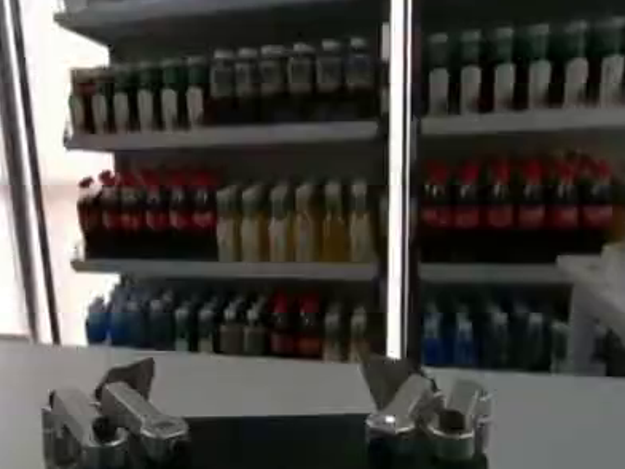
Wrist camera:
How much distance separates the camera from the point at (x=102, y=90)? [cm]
It's 145.8 cm away.
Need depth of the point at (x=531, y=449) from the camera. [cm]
48.3 cm from the camera.
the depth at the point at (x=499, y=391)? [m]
0.585 m from the camera.
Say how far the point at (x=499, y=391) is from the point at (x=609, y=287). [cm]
Estimated: 49.3 cm.
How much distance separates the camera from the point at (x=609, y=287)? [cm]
The point at (x=609, y=287) sits about 96.4 cm away.
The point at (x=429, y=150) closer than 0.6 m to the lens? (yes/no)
No.
